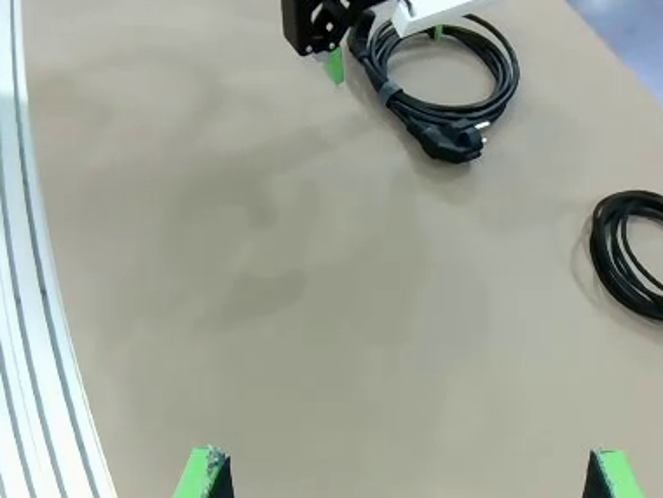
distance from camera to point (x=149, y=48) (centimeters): 58.5
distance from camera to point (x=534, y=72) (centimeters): 60.1
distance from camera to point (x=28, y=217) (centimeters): 64.7
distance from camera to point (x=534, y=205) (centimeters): 51.1
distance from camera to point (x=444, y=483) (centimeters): 38.7
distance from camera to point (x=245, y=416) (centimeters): 40.3
